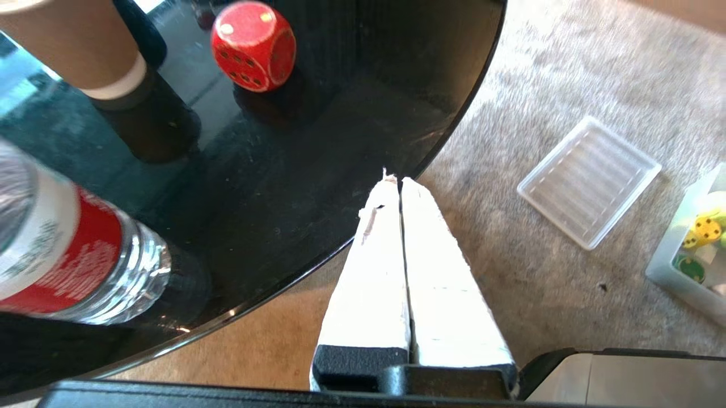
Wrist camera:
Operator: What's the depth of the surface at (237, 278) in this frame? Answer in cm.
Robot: The distance between the lens and the surface at (237, 278) is 25.7 cm.
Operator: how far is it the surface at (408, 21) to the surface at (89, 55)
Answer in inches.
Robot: Measured in 3D, the distance from the surface at (408, 21) to the surface at (89, 55) is 10.5 in.
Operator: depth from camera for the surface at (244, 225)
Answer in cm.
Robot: The distance from the camera to the surface at (244, 225) is 27.2 cm.
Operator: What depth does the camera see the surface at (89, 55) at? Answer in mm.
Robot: From the lens, the surface at (89, 55) is about 272 mm away.
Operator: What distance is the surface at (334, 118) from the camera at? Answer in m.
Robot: The range from the camera to the surface at (334, 118) is 0.308 m.
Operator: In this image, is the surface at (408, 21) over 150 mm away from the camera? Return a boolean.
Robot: True
